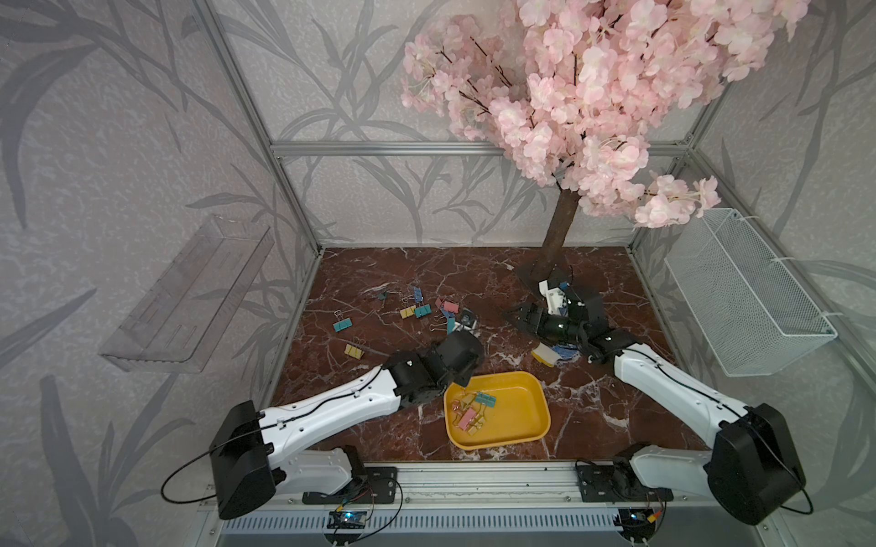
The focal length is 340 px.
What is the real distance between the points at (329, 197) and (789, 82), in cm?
120.0
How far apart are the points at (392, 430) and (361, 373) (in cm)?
18.2
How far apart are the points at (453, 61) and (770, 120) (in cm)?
70.2
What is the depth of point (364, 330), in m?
1.015
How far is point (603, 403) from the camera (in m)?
0.875
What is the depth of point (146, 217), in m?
0.613
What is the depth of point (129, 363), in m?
0.552
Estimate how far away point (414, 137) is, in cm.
96.4
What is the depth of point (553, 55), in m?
0.434
